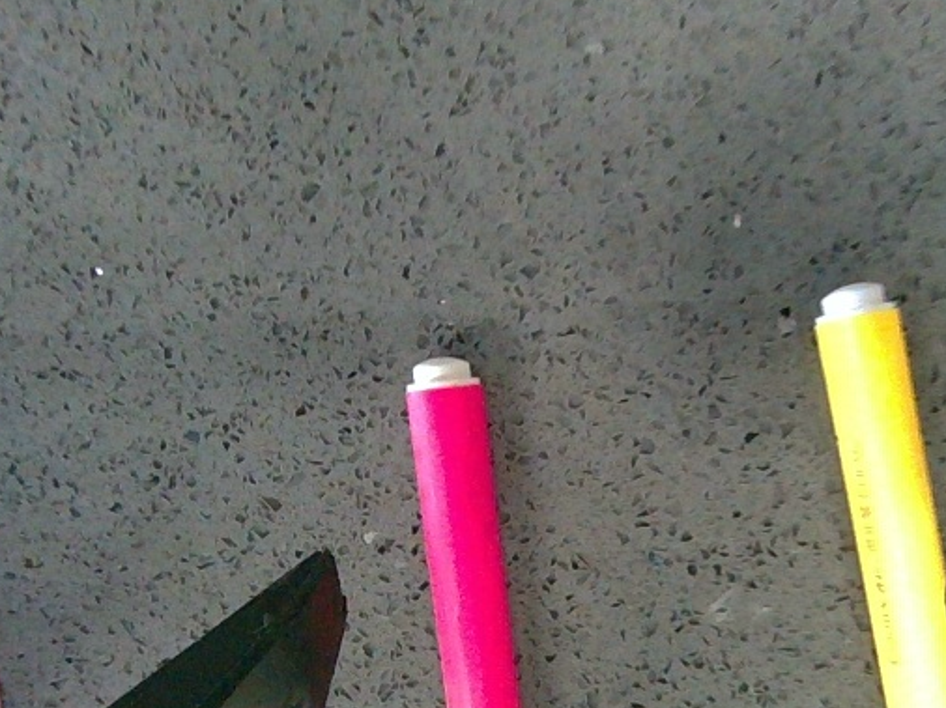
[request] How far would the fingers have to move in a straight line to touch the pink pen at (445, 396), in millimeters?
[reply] 64mm
